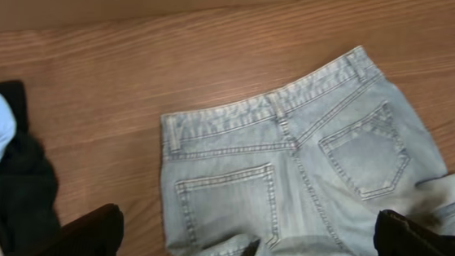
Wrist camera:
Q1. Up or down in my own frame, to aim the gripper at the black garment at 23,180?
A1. Down.

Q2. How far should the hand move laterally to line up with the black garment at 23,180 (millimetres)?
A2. Left 268 millimetres.

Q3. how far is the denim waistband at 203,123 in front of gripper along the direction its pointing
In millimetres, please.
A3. 272 millimetres.

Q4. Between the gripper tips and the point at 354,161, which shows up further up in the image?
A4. The point at 354,161.

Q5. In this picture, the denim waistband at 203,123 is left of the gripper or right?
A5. Left.

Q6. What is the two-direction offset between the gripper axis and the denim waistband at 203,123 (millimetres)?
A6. Left 68 millimetres, down 93 millimetres.

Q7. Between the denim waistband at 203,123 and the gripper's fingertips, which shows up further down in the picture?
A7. The gripper's fingertips.

